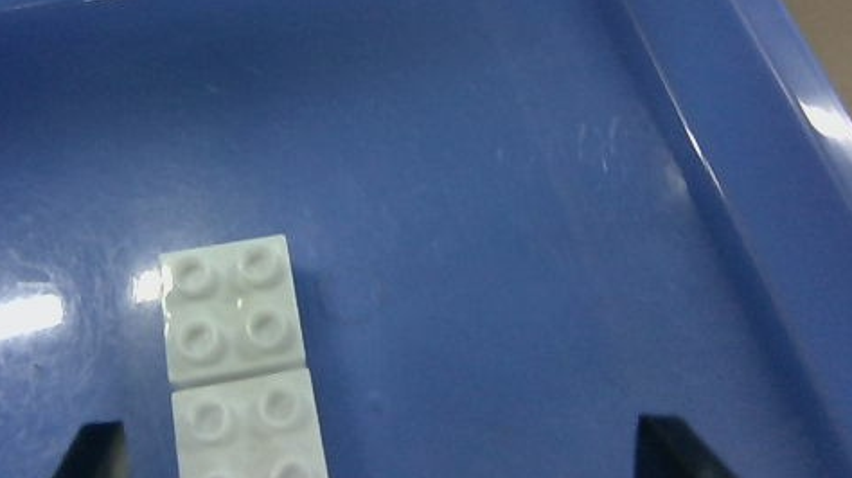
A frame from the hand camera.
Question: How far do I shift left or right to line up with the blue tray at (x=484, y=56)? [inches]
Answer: right by 1.5

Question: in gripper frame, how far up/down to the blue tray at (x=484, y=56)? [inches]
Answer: up by 2.9

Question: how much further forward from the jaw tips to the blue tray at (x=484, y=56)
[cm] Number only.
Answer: 10.2

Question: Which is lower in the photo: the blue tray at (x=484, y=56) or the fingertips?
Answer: the fingertips

